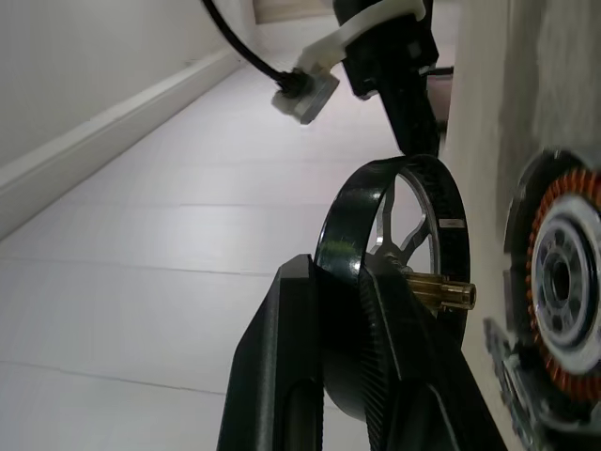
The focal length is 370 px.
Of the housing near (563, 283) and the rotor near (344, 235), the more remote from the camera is the housing.
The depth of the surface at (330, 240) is 95 millimeters.
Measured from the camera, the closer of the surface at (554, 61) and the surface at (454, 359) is the surface at (454, 359).
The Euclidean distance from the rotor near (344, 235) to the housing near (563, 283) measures 94 millimeters.
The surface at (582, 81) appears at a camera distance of 153 millimeters.
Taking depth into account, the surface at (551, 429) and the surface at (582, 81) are 144 millimeters apart.
